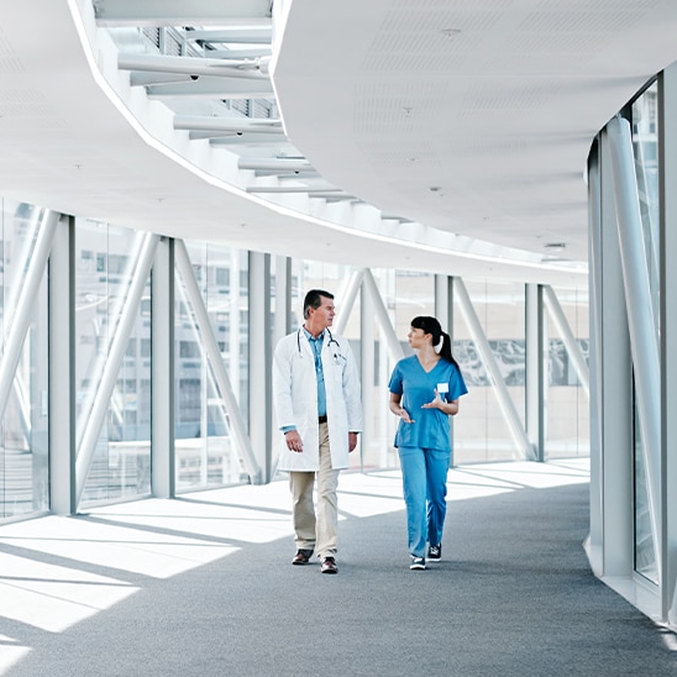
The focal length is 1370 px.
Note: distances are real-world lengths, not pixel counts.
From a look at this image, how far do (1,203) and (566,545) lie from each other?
6.33m

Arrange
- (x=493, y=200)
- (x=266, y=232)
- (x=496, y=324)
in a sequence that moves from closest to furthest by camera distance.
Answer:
1. (x=493, y=200)
2. (x=266, y=232)
3. (x=496, y=324)

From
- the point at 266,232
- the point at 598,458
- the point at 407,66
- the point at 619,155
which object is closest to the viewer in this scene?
the point at 407,66

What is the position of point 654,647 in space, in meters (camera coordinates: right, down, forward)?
(1.51, 1.48, 6.56)

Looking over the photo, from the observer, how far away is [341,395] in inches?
385

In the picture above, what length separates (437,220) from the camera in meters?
14.0

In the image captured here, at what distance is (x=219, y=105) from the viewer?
12.7 metres

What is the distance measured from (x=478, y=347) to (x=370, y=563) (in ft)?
47.1

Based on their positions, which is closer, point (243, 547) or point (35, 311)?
point (243, 547)

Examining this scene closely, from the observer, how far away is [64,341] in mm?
14099

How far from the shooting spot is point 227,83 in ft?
31.4

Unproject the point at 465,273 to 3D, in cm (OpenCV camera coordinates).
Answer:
(202, -104, 2193)

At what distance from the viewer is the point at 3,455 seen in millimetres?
13460

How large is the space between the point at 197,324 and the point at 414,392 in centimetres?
817

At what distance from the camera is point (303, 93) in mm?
7487

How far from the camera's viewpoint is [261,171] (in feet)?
42.1

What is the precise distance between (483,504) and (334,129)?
7.62 m

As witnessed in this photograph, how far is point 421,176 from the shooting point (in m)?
10.7

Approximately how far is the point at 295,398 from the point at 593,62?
12.5ft

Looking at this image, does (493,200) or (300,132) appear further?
(493,200)

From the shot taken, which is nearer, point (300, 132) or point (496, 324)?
point (300, 132)

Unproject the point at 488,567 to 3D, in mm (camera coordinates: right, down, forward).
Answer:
(1064, 1624, 9744)

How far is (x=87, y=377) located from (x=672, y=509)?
9452 mm
